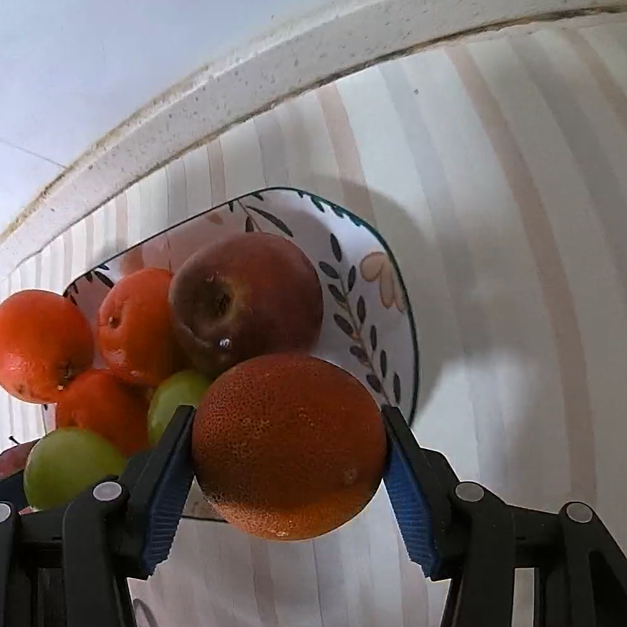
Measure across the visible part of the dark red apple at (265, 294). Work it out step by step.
Actual span ≈ 6.1 cm
Edge pixels: (172, 319), (319, 280)
Span in pixels = √((319 − 172)² + (319 − 280)²) = 152 px
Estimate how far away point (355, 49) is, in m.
0.189
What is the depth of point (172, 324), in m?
0.158
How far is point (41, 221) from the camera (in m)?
0.304
